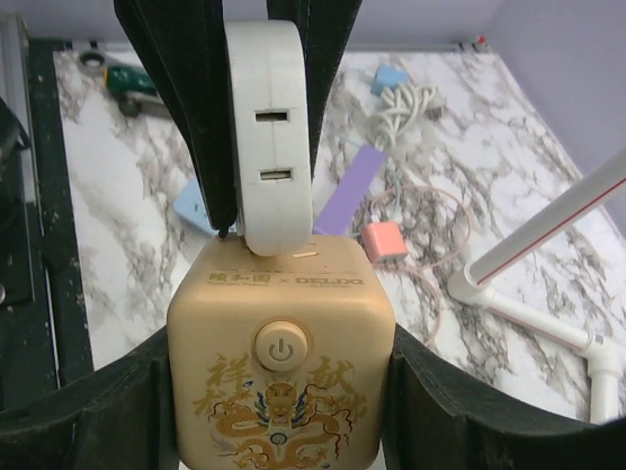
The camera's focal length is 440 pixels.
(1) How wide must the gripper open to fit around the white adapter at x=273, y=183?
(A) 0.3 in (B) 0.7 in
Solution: B
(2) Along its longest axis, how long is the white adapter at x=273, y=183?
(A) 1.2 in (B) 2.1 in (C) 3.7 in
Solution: B
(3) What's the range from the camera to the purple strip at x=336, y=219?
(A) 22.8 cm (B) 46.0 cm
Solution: B
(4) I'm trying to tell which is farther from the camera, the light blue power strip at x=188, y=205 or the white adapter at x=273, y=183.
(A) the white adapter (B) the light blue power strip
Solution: B
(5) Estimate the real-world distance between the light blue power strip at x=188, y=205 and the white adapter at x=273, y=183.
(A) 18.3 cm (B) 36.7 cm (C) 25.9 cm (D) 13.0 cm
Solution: B
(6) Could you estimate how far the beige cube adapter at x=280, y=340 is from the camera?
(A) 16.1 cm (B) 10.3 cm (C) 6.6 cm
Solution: B
